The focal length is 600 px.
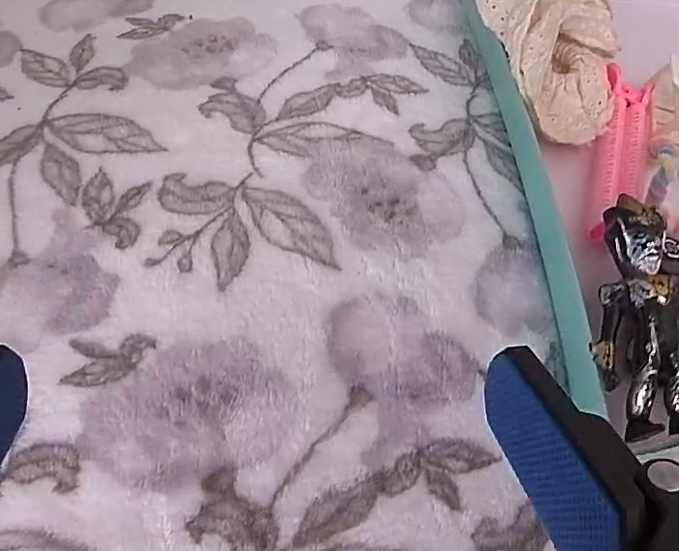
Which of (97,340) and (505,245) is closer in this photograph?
(97,340)

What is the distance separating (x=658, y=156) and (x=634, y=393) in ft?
0.378

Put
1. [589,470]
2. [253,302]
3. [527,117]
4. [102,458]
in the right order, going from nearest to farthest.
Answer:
[589,470]
[102,458]
[253,302]
[527,117]

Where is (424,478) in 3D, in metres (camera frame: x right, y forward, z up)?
(0.034, 0.219, -0.078)

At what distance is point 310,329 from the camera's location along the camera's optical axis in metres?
0.238

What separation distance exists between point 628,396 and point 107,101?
275 mm

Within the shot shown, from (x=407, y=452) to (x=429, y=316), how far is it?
0.060 meters

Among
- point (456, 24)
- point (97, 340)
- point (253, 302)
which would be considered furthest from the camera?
point (456, 24)

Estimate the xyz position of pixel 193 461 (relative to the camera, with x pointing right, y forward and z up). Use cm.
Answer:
(-5.1, 20.6, -6.9)

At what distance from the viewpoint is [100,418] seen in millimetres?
205

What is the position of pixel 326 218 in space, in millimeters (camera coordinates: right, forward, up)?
(-6, 264, 25)

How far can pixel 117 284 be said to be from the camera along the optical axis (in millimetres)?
231

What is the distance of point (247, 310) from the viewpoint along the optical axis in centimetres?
23.8

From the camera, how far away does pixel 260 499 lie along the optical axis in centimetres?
20.4

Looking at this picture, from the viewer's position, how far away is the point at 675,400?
211 millimetres

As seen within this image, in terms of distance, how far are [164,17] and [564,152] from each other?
23.6 cm

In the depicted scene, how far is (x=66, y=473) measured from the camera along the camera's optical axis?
19.3cm

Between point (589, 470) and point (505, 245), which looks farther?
point (505, 245)

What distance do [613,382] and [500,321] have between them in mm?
62

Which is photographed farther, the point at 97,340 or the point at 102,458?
the point at 97,340

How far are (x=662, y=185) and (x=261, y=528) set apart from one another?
0.225 meters

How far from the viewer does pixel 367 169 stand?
281 mm

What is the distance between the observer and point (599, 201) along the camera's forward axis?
0.268 m
